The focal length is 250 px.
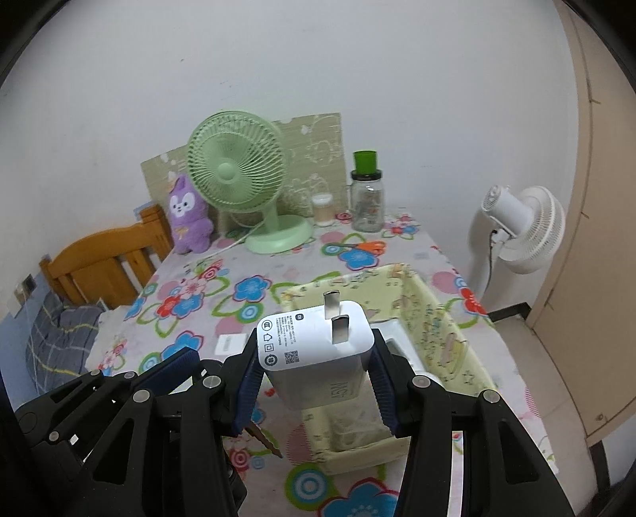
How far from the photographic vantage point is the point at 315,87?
479 mm

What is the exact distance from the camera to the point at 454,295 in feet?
1.178

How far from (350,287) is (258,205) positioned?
285 mm

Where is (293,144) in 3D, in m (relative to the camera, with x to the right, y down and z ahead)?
(-0.059, -0.328, 0.569)

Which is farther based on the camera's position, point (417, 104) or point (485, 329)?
point (417, 104)

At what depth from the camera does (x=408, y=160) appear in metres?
0.598

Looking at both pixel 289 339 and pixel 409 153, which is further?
pixel 409 153

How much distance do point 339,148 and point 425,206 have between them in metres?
0.316

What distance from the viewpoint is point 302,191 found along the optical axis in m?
0.646

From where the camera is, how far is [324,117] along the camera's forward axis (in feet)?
1.736

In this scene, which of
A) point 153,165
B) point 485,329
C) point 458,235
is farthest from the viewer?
point 458,235

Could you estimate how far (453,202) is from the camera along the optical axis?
670mm

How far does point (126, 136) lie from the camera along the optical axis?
47.7 centimetres

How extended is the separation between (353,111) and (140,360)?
0.718 m

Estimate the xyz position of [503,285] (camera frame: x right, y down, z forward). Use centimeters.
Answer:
(92.1, 6.3, 94.1)

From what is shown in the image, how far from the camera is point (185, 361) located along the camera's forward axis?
123 millimetres

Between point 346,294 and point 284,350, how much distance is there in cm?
20.6

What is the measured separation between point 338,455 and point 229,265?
47.0 centimetres

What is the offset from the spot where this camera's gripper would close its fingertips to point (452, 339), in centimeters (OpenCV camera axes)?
(12.8, 2.6, 7.0)

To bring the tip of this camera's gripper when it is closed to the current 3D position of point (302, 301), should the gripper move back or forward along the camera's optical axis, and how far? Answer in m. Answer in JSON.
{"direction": "forward", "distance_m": 0.154}

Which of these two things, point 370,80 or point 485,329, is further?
point 370,80

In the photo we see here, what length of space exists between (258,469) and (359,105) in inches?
28.69

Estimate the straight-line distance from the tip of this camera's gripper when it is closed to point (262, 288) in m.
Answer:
0.330

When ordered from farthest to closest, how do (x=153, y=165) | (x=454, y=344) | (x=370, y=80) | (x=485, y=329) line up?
1. (x=153, y=165)
2. (x=370, y=80)
3. (x=485, y=329)
4. (x=454, y=344)

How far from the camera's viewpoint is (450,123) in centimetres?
52.5

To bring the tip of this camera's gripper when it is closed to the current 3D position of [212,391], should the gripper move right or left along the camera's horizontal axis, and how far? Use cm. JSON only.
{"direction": "left", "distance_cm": 3.5}

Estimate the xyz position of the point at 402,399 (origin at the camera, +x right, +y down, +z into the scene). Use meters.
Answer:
(0.028, 0.041, 0.069)
